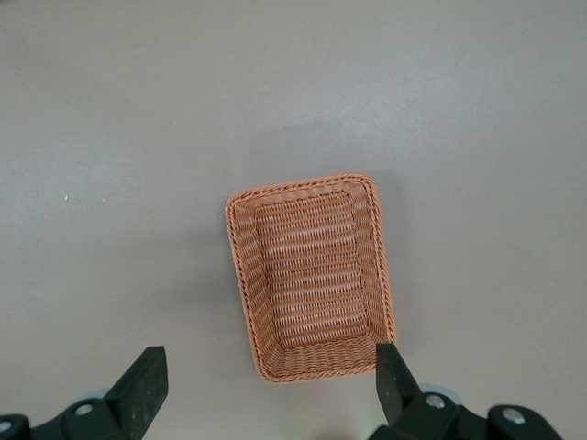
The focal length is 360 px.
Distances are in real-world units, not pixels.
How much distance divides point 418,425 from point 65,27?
76.8 centimetres

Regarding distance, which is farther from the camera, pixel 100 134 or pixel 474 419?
pixel 100 134

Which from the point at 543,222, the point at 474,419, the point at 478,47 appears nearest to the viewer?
the point at 474,419

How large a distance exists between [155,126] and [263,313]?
0.380m

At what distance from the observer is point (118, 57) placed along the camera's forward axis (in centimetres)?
60.4

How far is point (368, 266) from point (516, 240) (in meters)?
0.266

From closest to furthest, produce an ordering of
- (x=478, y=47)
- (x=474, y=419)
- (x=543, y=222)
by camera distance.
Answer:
(x=474, y=419)
(x=478, y=47)
(x=543, y=222)

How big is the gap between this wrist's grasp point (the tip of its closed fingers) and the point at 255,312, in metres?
0.464

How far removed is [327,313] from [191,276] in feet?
0.860

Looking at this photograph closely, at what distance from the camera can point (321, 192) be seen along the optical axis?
0.610 meters

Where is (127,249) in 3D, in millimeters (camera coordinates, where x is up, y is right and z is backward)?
(-53, -315, -660)

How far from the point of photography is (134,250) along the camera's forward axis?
0.659 metres

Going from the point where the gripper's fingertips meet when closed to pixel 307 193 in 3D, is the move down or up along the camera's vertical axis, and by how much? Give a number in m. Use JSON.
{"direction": "up", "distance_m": 0.107}

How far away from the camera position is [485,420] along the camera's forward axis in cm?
10.1

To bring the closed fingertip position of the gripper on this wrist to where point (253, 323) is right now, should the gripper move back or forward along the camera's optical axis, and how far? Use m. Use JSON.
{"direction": "forward", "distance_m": 0.443}

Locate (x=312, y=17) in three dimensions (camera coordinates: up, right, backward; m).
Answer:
(0.333, 0.027, -0.575)

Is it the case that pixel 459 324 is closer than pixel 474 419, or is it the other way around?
pixel 474 419

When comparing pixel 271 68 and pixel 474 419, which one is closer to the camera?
pixel 474 419

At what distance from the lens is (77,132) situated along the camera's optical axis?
630mm

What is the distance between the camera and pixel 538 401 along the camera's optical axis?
25.95 inches

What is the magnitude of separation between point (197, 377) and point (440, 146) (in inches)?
24.53

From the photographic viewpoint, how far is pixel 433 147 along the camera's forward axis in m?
0.597

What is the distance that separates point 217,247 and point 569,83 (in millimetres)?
648

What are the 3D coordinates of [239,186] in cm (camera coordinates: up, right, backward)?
(6.2, -9.9, -62.8)

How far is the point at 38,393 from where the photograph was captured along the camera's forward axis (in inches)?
28.26

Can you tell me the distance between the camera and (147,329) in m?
0.683

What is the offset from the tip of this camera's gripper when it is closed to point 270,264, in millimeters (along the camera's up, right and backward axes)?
(-18, -35, -479)
